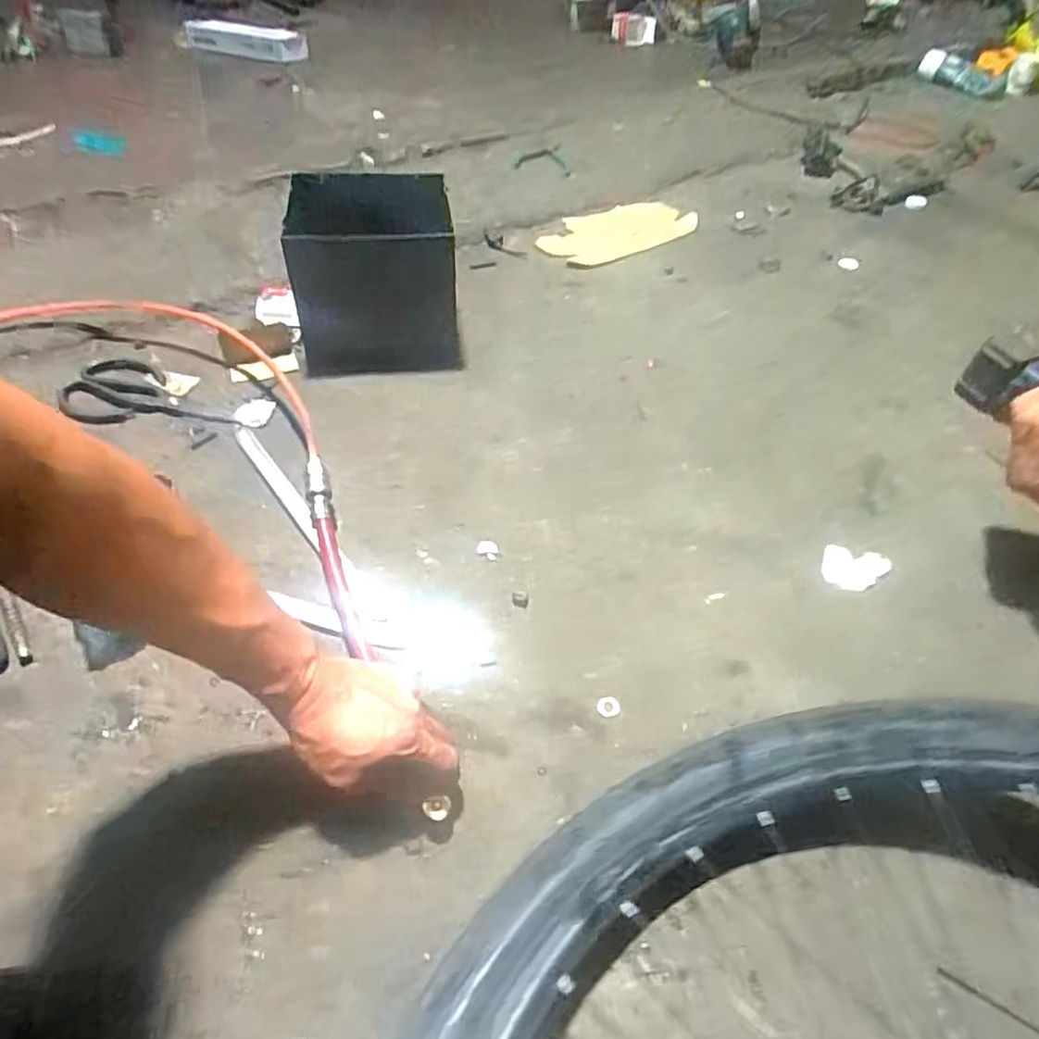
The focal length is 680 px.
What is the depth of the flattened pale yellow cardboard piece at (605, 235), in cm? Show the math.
Opposite edges: (539, 251), (698, 216)
Real span ≈ 24.9 cm
Span in pixels = √((698 − 539)² + (251 − 216)²) = 163 px
Distance from the camera = focal length × real span / span in pixels = 680 × 24.9 / 163 = 103.9 cm
